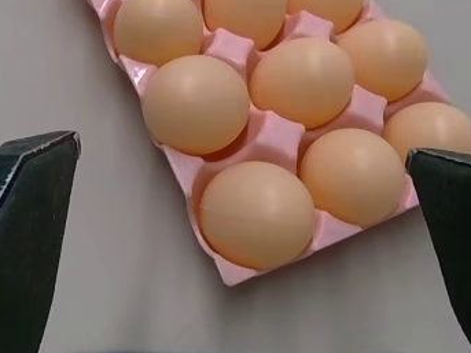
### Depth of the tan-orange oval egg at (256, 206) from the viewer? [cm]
18.9 cm

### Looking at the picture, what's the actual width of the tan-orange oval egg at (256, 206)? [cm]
4.1 cm

